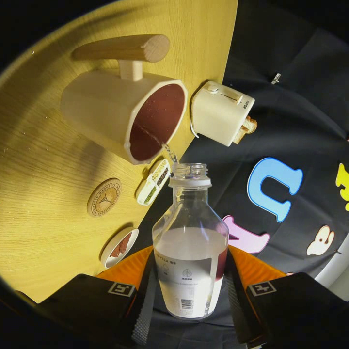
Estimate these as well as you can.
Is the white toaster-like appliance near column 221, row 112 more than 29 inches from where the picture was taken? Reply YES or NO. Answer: NO
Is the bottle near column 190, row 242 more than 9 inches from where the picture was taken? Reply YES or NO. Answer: NO
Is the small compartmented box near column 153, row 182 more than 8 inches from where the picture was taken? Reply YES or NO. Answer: YES
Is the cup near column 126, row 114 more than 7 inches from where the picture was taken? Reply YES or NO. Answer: NO
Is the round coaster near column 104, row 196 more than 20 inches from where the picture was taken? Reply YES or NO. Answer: NO
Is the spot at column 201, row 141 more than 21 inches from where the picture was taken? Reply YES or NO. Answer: YES
